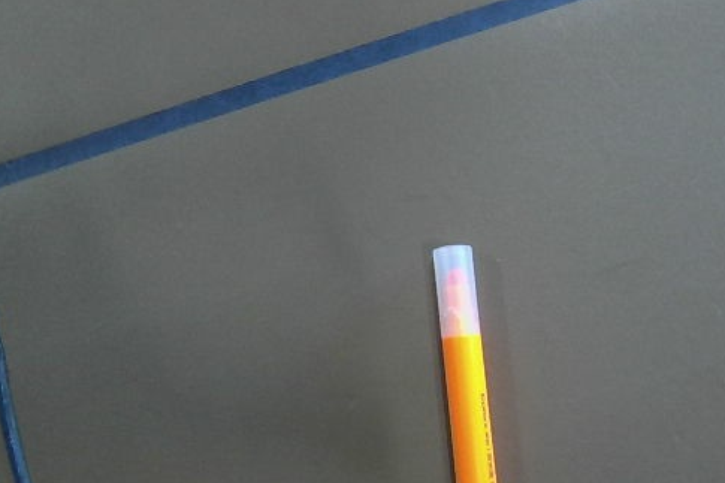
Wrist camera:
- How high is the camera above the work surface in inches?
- The camera is at 11.1 inches.
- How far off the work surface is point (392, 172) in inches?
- Its height is 0.0 inches.
